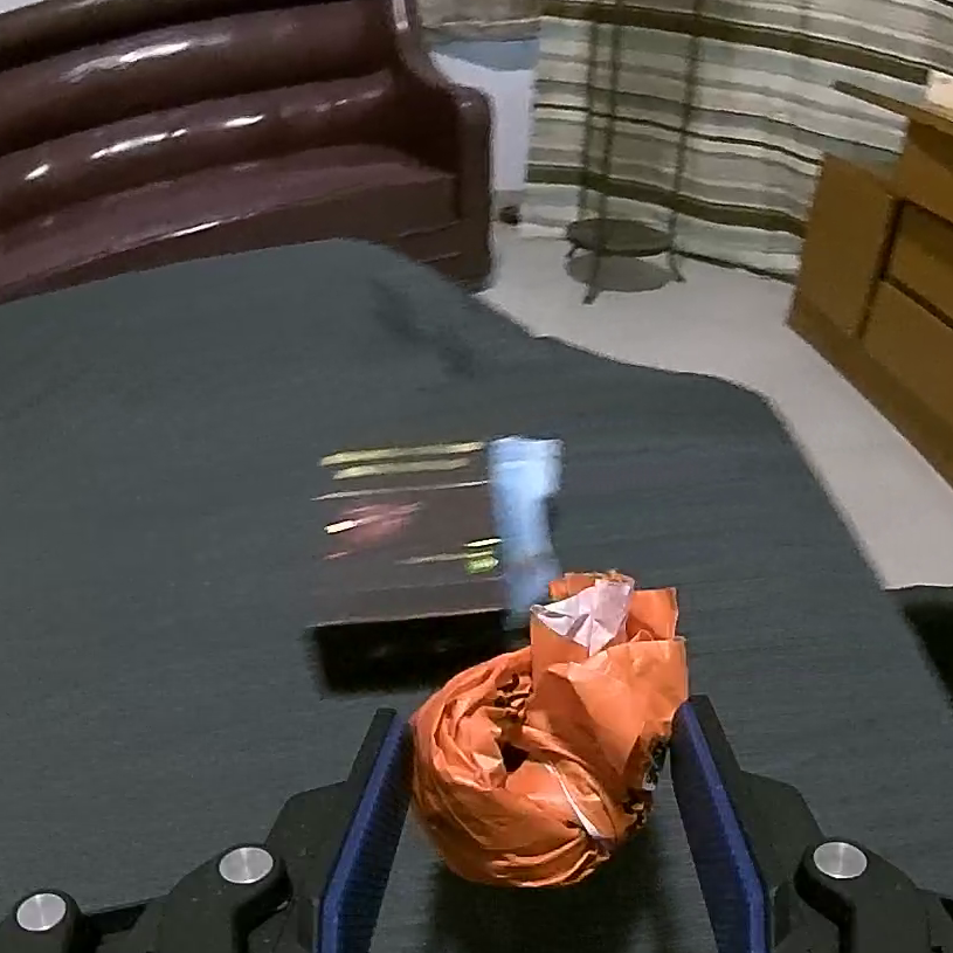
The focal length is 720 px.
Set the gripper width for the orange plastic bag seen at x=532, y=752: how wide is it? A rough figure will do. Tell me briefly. Around 37 millimeters, I'd say.
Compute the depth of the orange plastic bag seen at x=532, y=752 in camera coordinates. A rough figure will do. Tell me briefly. It's 112 millimeters away.
